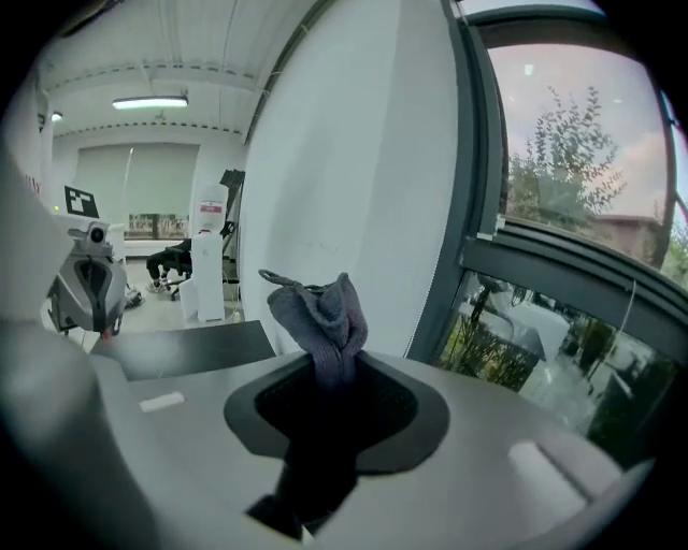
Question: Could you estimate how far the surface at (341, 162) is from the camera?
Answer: 0.202 metres

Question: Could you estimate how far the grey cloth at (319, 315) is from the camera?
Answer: 0.097 metres

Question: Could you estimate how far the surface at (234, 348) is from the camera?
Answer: 0.325 metres

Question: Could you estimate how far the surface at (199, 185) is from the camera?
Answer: 2.655 metres

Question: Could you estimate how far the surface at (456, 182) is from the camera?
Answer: 0.261 metres

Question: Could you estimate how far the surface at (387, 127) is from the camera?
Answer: 0.141 metres

